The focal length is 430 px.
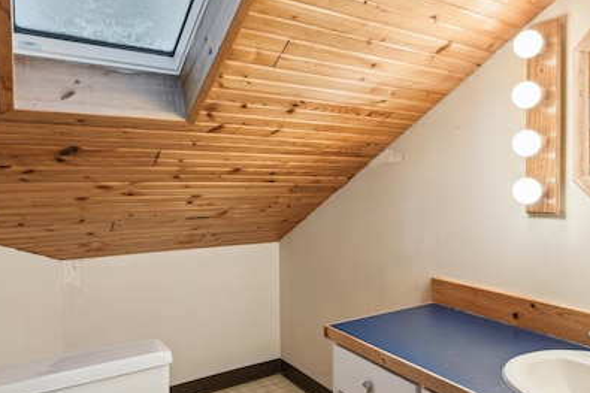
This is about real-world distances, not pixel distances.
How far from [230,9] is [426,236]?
1275 mm

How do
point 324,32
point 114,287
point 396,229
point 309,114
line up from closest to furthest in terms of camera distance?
point 324,32, point 309,114, point 396,229, point 114,287

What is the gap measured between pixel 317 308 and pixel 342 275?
0.37 m

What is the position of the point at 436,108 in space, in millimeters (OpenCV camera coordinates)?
(639, -394, 1894)

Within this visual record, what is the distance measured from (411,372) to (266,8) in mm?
1133

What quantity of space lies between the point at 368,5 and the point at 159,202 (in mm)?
1358

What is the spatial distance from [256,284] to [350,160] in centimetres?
132

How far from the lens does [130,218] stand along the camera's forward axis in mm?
2229

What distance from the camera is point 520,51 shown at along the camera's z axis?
149cm

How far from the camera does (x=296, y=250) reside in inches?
116

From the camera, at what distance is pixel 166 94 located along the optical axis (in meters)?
1.64

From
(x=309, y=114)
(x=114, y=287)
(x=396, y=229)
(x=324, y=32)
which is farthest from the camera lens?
(x=114, y=287)

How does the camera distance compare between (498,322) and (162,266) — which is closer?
(498,322)

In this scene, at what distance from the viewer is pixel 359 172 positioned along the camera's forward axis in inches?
92.5

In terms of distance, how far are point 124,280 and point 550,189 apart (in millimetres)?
2306

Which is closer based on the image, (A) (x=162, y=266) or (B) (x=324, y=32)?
(B) (x=324, y=32)

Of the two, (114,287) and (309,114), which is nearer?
(309,114)

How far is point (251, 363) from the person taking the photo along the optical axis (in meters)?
3.07

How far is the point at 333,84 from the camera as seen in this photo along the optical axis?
5.30ft

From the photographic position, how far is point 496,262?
1659mm

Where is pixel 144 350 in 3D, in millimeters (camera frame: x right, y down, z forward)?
(-525, 541, 1524)

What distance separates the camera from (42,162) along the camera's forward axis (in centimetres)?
162

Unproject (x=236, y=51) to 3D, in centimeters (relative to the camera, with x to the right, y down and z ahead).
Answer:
(-18, -46, 137)
